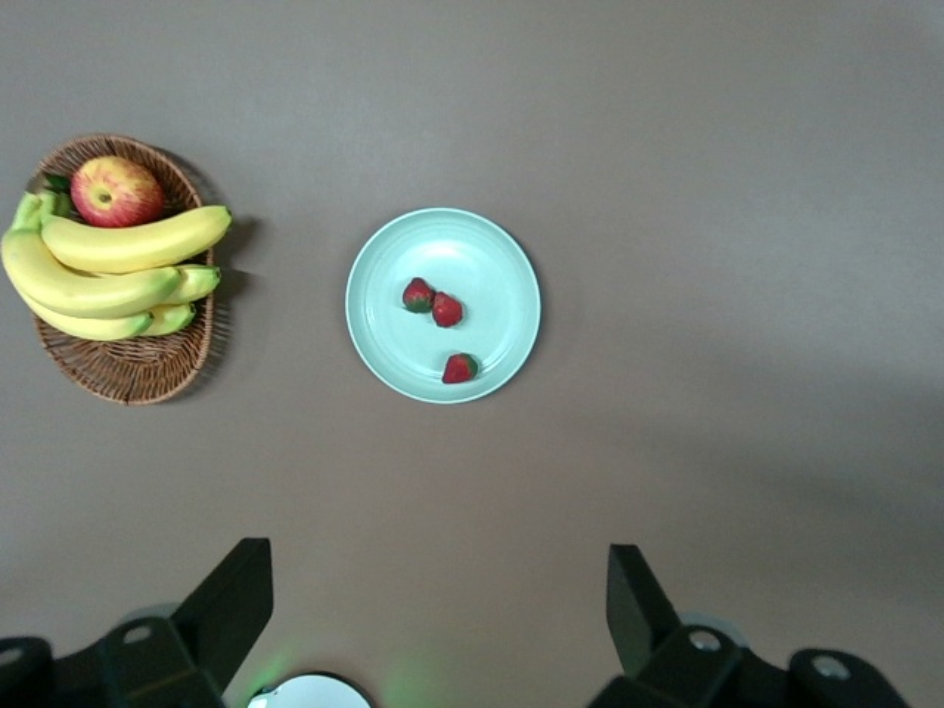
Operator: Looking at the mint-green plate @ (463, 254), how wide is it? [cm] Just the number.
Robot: 19.9
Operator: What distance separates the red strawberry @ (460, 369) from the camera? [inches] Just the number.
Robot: 23.1
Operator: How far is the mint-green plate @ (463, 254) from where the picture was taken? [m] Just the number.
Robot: 0.586
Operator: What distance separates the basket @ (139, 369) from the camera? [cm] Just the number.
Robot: 63.7
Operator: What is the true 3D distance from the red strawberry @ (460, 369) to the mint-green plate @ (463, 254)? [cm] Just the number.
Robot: 11.8
